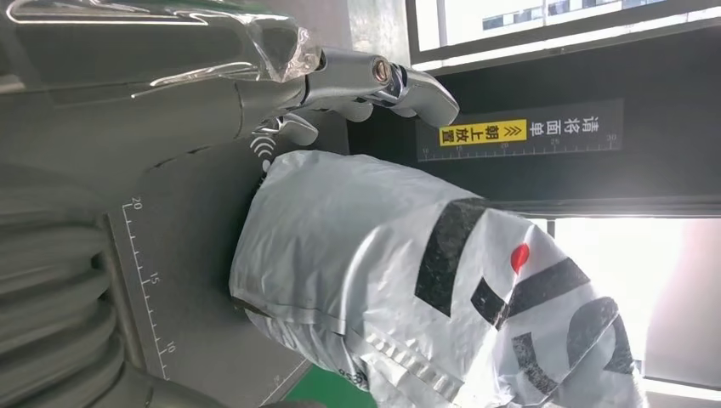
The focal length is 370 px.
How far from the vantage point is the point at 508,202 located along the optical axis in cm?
44.7
